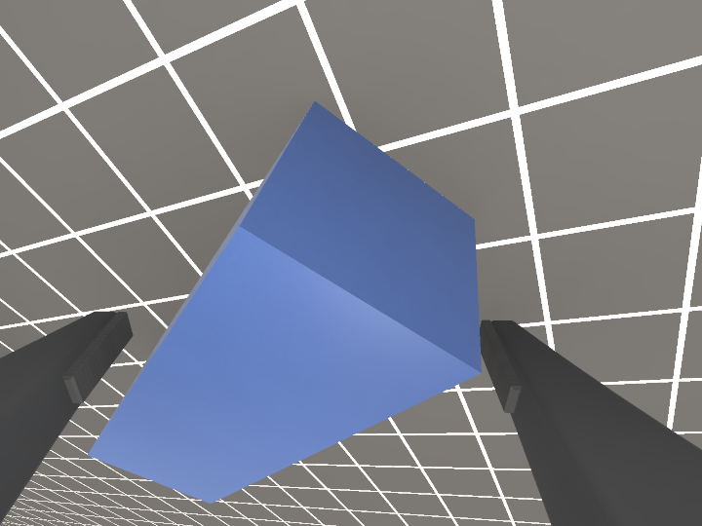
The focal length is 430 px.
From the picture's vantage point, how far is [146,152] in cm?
8.5

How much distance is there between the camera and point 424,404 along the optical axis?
0.131 meters

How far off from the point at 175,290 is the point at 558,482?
0.318 ft

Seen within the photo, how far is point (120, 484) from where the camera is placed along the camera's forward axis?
258 millimetres

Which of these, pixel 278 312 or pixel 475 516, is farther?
pixel 475 516

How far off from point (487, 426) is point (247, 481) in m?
0.074

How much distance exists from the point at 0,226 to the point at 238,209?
0.069 m

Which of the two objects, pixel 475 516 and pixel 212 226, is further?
pixel 475 516

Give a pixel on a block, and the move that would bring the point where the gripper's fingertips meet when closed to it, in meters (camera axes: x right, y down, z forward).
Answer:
(305, 321), offset (0.005, -0.007, -0.041)

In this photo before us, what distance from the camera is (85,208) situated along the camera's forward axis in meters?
0.099

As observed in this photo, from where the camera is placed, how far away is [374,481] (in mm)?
181

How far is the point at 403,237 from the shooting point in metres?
0.064

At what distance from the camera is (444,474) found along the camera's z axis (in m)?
0.163

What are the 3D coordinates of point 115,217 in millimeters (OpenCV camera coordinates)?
(-55, -11, 99)

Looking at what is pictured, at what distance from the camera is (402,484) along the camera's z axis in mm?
177

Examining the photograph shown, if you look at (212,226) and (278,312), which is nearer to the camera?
(278,312)

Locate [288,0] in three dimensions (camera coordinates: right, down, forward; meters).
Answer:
(-0.009, -0.038, 0.062)
